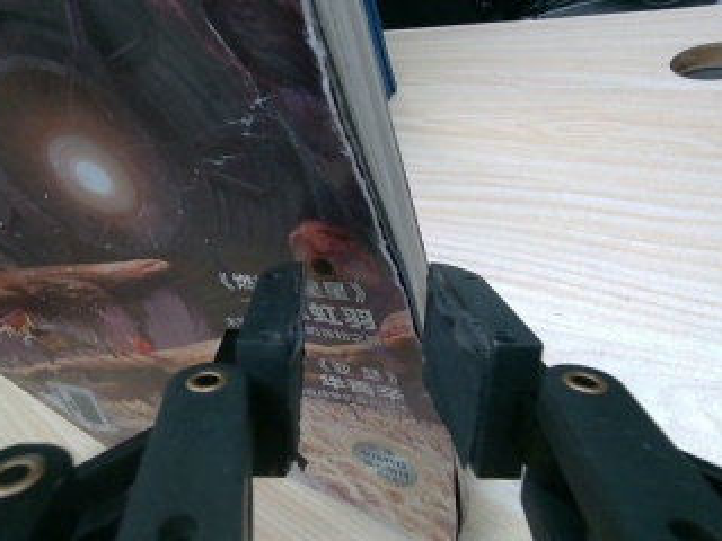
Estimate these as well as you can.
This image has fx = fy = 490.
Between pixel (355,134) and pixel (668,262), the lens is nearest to pixel (355,134).
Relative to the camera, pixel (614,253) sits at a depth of 0.250m.
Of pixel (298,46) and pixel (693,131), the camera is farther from pixel (693,131).
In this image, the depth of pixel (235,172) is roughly 0.084m.
